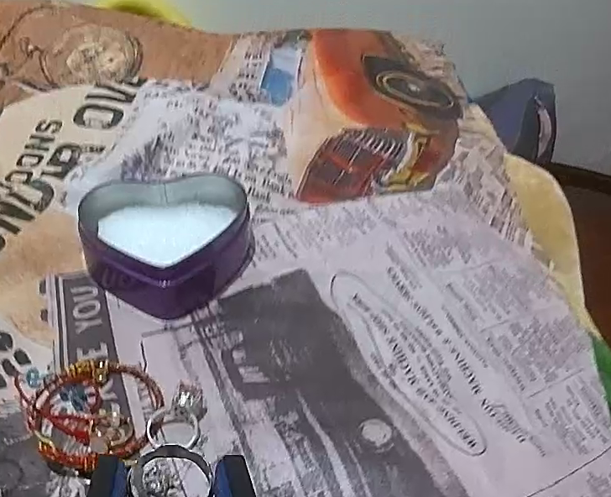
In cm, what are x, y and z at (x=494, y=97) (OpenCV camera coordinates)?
(57.9, -45.5, 143.1)

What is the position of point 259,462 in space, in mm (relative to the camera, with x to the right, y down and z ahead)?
(-15, 81, 185)

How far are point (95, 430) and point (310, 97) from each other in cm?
51.9

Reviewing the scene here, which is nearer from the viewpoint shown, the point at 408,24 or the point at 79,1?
the point at 79,1

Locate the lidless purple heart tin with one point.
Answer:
[164,248]

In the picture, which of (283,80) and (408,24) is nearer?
(283,80)

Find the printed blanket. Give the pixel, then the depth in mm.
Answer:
[389,328], 262 mm

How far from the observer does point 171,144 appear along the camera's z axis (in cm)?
37.6

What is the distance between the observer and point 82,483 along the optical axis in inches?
6.65

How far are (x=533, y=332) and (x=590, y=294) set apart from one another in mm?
1241

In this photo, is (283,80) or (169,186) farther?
(283,80)

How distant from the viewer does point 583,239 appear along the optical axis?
1.513 meters

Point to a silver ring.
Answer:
(169,494)

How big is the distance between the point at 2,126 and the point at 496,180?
0.442 m

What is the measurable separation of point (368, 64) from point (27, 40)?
46.3cm

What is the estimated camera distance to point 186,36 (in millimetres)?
815

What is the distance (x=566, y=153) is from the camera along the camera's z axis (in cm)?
169.7

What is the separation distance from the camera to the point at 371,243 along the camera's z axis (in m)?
0.323

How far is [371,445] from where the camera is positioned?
0.641 feet

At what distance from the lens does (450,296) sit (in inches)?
11.40
